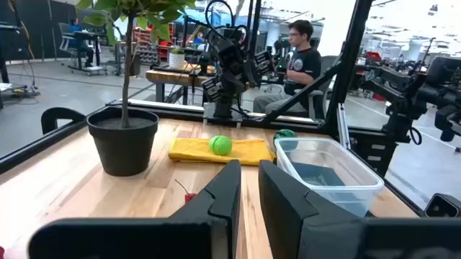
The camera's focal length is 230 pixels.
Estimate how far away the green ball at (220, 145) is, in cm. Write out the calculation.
True span ≈ 5.1 cm
Endpoints: (209, 145), (231, 145)
Span in pixels = 231 − 209 = 22 px
Distance from the camera = focal length × true span / span in pixels = 230 × 5.1 / 22 = 53.3 cm
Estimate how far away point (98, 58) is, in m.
4.53
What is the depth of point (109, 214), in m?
0.33
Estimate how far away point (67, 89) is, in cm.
356.5
